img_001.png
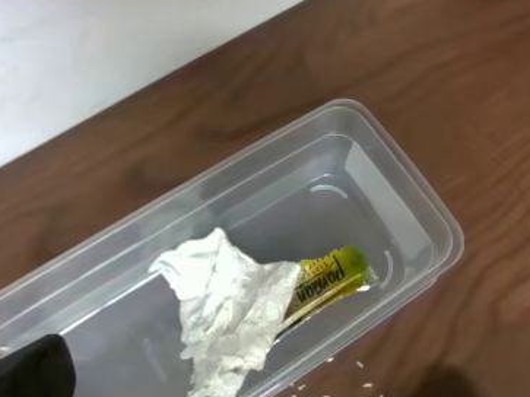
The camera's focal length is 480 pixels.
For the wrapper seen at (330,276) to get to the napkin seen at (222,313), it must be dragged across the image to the left.
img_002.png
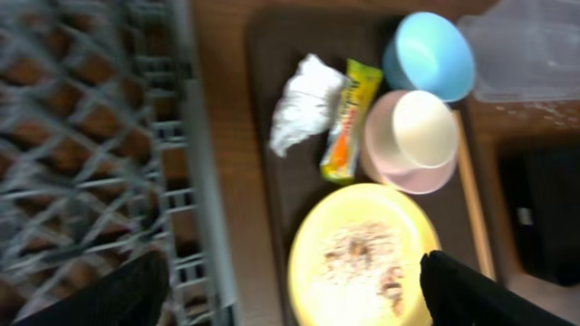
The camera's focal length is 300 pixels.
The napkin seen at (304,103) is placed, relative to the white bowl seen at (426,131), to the left in this shot.
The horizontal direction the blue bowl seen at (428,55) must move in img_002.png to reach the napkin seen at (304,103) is left.
